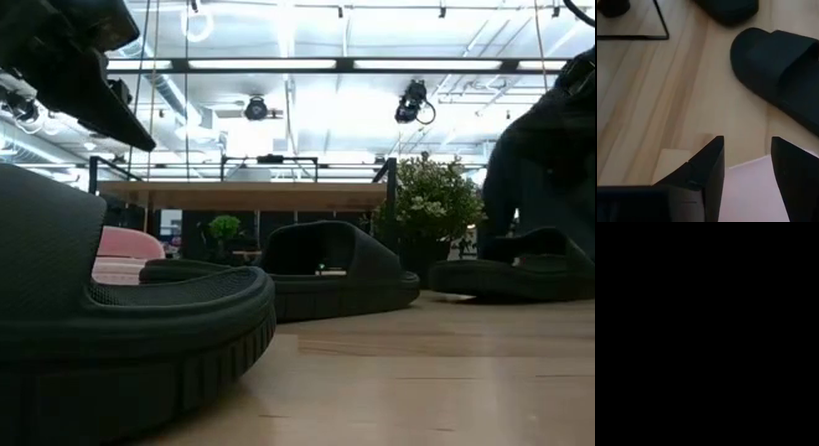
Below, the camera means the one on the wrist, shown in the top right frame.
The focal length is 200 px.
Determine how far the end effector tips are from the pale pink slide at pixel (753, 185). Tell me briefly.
I estimate 127mm.
